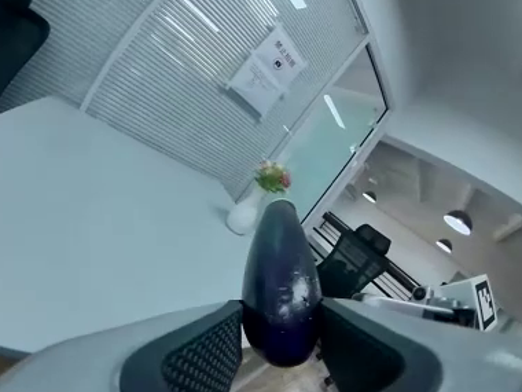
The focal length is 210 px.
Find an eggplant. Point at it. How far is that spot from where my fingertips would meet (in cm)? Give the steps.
Where the fingertips would meet: at (302, 296), depth ≈ 11.0 cm
Eggplant: at (282, 277), depth ≈ 10.3 cm
Ahead = object depth - fingertip depth = 10.3 - 11.0 = -0.7 cm
Right of the fingertips ≈ -1.1 cm
Down from the fingertips ≈ -1.4 cm
Distance = sqrt(ahead^2 + right^2 + down^2) = sqrt((-0.7)^2 + (-1.1)^2 + (-1.4)^2) = 1.9 cm
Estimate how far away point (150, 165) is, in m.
0.774
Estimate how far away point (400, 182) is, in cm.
536.1
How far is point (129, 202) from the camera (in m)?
0.485
